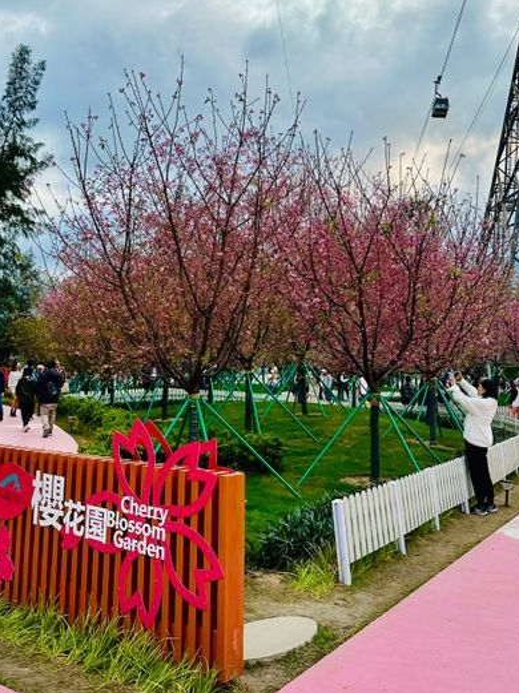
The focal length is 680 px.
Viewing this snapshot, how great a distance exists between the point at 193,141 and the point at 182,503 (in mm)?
6535

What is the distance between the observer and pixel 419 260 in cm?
892

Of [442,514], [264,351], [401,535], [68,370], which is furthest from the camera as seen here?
[68,370]

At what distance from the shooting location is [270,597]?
5.84 metres

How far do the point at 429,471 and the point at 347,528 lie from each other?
2283mm

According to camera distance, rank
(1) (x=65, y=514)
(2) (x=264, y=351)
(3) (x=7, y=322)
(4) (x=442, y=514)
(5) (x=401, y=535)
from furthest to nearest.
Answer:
(3) (x=7, y=322) → (2) (x=264, y=351) → (4) (x=442, y=514) → (5) (x=401, y=535) → (1) (x=65, y=514)

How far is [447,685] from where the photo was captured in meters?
4.21

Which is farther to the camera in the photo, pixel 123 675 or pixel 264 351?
pixel 264 351

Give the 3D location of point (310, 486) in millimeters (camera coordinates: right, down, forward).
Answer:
(760, 2089, 10504)

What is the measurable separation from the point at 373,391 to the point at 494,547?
2557mm

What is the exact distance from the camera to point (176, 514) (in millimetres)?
4328

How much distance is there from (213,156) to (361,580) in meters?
5.82

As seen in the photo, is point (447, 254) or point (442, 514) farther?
point (447, 254)

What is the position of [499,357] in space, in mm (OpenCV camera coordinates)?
(9878, 395, 28919)

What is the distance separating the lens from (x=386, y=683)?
167 inches

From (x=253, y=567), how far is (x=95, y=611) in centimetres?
216

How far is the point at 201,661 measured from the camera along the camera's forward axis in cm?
420

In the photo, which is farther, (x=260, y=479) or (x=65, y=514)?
(x=260, y=479)

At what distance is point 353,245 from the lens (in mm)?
9999

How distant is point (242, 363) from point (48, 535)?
9041 millimetres

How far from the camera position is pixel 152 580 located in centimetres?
446

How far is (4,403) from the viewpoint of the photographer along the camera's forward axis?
85.3 ft

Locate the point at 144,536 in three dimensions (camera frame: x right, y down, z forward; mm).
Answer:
(-753, 1234, 4503)
